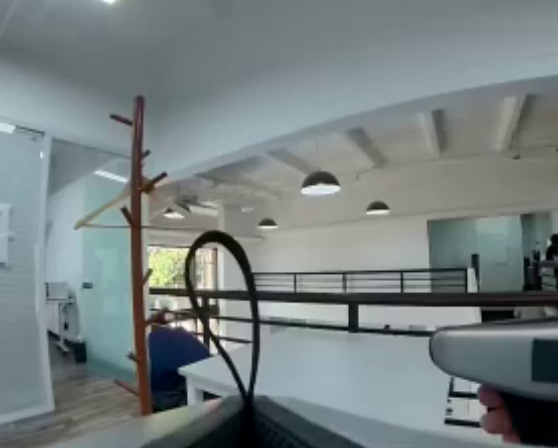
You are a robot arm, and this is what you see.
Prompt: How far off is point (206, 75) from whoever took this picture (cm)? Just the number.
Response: 279.9

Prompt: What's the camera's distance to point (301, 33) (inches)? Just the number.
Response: 90.1

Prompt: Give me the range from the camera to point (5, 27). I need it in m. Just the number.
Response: 1.570

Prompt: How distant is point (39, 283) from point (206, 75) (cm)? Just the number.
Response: 243.2

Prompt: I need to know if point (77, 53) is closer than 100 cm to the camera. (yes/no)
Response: no

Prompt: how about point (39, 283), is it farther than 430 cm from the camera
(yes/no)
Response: no

